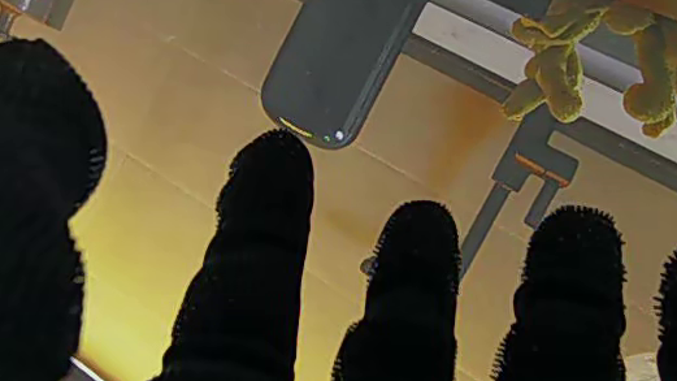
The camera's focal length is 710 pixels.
Camera-wise, the surface at (355, 278) or the surface at (267, 228), which is closer? Answer in a sentence.
Answer: The surface at (267, 228) is the nearer one.
Say the depth of the surface at (254, 3). Answer in a sentence.
Answer: The depth is 560 mm.
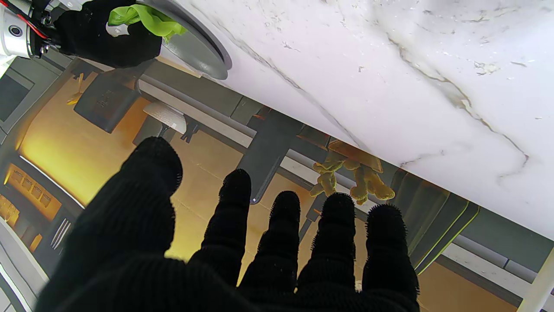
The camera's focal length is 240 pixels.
Camera-wise, the surface at (420, 93) or the surface at (308, 115), which is closer? Answer in a sentence.
Answer: The surface at (420, 93) is the nearer one.
Say the depth of the surface at (526, 248). Answer in a sentence.
Answer: The depth is 365 mm.
